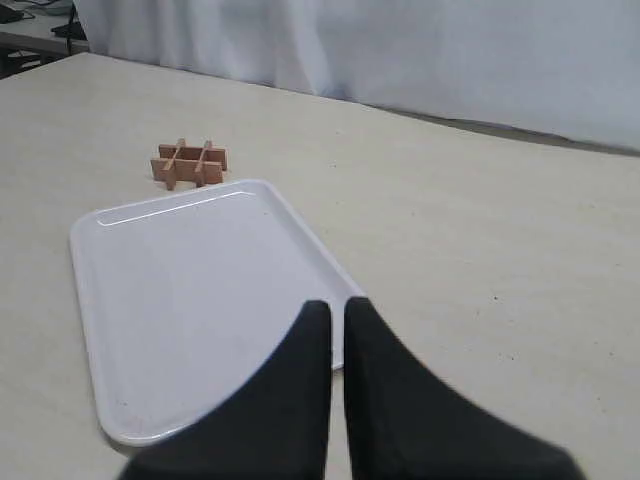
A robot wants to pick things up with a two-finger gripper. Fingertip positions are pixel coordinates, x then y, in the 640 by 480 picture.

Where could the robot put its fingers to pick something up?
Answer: [[148, 171], [231, 164]]

